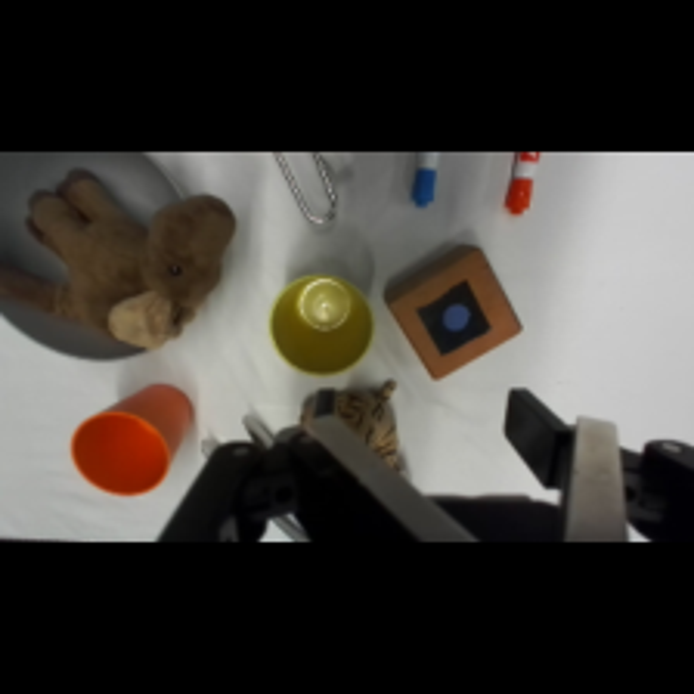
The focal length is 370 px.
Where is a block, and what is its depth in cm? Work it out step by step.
Location: (453, 311)
Edge pixels: (410, 337), (498, 285)
Apparent size = √((498 − 410)² + (337 − 285)²) = 102 px
Physical size ≈ 8.6 cm
Distance from the camera = focal length × physical size ÷ apparent size = 370 × 8.6 ÷ 102 = 31.2 cm
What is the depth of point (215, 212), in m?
0.219
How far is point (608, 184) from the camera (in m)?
0.330
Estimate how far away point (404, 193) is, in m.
0.332
